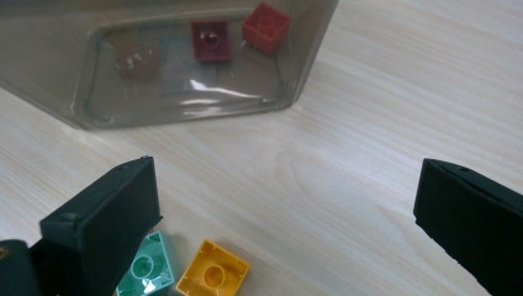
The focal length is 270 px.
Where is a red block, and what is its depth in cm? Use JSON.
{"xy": [211, 40], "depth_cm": 23.6}
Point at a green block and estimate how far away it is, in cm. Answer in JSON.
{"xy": [151, 275], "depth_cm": 15.7}
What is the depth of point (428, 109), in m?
0.23
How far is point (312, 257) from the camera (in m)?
0.18
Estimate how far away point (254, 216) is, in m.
0.19
